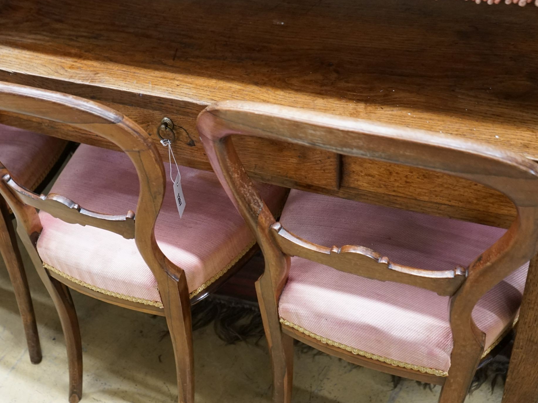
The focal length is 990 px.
How much farther away does the chair rear leg seen at 183,364 sit than the rosewood chair frame seen at 367,260? Use metres. 0.46 meters
Guess how far the white paper auction tag seen at 176,180 is from the lens. Use metres. 1.67 meters
How far is the pink upholstered seat seen at 387,303 from where the picture was taken? Use metres. 1.62 meters
Compute the norm of the vector from the chair rear leg seen at 183,364 to the pink upholstered seat seen at 387,303. Use metres. 0.47 meters
I'd like to know the distance between the rosewood chair frame seen at 367,260 and the spot at 437,191. Use metres. 0.16 meters
